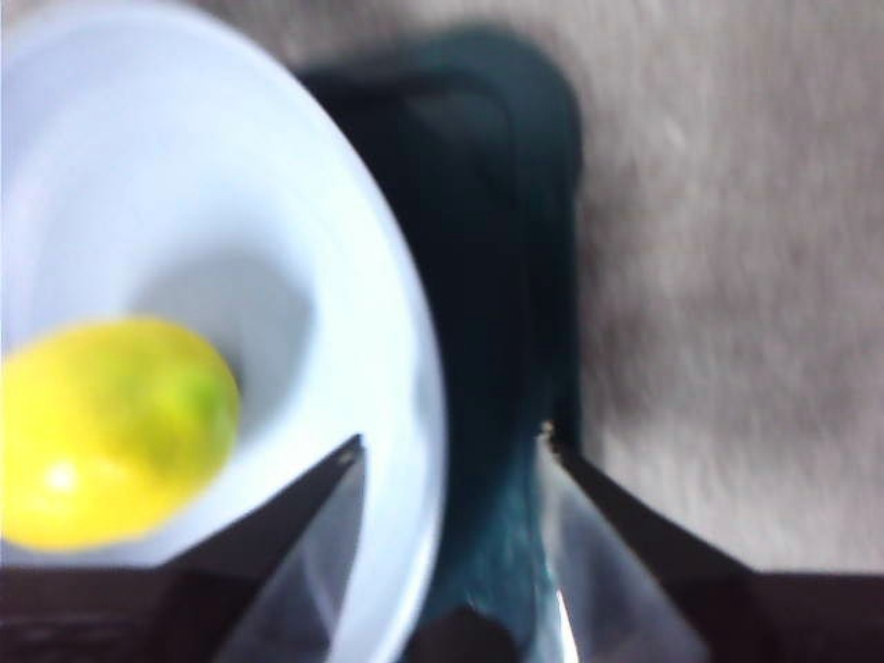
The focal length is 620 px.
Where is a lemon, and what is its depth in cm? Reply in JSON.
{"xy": [112, 430], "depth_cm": 13.0}
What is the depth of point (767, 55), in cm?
12.1
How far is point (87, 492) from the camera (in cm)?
13.4
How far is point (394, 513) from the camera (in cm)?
15.2
